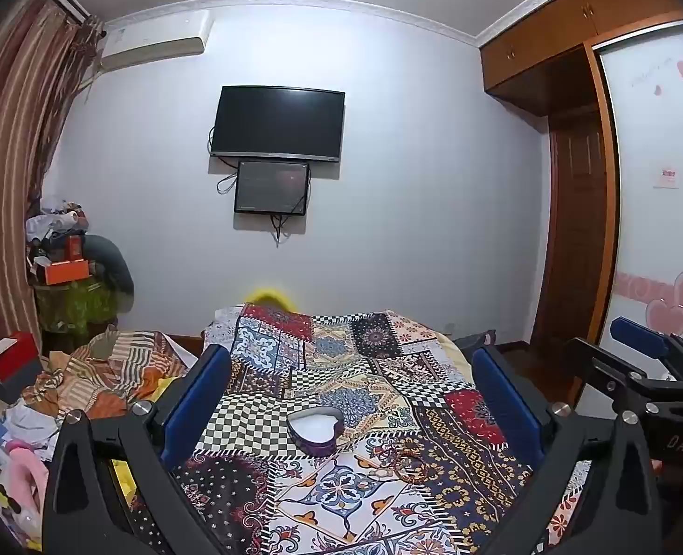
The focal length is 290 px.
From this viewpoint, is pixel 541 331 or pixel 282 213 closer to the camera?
pixel 282 213

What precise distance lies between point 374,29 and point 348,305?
1906 mm

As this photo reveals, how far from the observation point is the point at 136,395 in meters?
0.715

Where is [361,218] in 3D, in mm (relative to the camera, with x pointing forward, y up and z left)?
(1665, 347, -115)

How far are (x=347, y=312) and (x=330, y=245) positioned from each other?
429mm

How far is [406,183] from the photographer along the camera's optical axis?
1670 millimetres

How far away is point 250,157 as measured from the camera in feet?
4.702

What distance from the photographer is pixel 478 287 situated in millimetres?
1919

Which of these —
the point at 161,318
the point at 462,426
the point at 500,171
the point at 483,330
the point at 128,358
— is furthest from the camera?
the point at 483,330

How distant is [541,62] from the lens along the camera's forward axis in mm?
1016

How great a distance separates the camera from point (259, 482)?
0.324 meters

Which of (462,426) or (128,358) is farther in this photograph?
(128,358)

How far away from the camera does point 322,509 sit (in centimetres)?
26.1

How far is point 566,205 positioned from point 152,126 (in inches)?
115.94

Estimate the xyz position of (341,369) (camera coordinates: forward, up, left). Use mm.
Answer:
(725, -240, 0)

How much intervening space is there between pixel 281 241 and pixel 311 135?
62.2 centimetres

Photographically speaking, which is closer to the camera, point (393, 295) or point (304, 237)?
point (304, 237)

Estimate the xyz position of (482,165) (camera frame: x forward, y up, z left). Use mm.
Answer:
(1737, 785, -991)

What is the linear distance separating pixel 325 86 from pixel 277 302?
134.8cm

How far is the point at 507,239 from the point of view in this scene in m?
1.893

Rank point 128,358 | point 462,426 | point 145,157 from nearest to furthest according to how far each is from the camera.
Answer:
point 462,426 < point 128,358 < point 145,157

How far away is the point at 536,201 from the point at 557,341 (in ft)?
3.709

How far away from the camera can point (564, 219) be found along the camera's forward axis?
1675 mm
